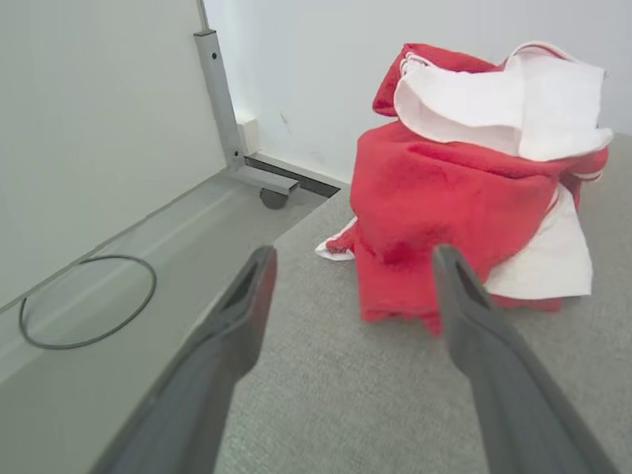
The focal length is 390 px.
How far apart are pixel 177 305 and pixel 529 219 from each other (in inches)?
30.77

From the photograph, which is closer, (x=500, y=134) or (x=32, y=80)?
(x=500, y=134)

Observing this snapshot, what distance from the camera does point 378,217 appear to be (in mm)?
190

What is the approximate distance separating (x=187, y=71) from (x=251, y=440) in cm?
79.2

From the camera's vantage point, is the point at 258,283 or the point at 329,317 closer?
the point at 258,283

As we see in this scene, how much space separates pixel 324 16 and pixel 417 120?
23.62 inches

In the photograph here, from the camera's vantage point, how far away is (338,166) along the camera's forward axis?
0.856 m

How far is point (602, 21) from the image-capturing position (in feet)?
1.565

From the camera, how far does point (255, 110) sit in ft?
3.029

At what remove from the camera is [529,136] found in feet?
0.665

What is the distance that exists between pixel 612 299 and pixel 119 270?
3.075 ft

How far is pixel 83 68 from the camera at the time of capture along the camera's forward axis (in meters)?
0.662

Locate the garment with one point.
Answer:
(471,181)

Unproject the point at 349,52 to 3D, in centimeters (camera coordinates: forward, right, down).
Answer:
(71.2, 6.4, -34.2)

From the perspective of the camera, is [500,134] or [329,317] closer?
[500,134]

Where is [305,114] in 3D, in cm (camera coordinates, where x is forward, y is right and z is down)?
(84.1, -2.1, -26.4)

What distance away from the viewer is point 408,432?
0.634ft

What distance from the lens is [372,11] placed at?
0.652 m
